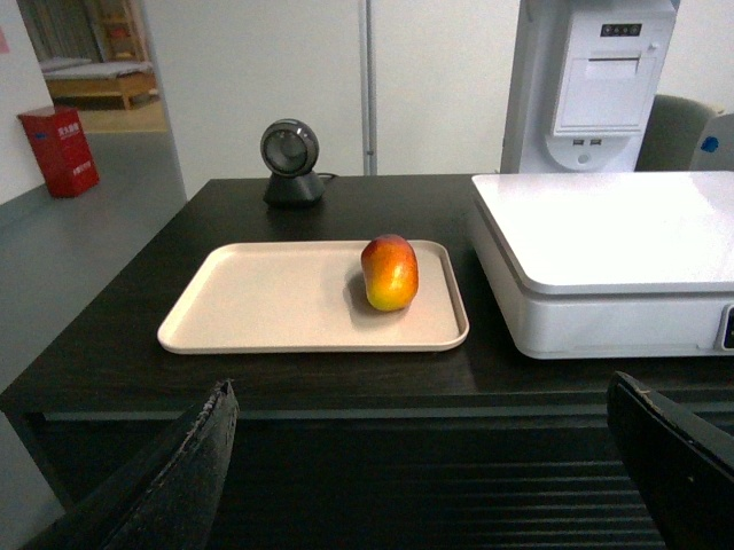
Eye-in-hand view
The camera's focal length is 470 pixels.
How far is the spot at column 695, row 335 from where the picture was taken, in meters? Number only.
0.379
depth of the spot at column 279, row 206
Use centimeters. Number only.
75.1
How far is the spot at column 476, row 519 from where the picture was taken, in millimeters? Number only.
436
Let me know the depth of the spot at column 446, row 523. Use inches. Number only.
17.2
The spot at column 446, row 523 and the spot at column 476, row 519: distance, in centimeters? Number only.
2.8
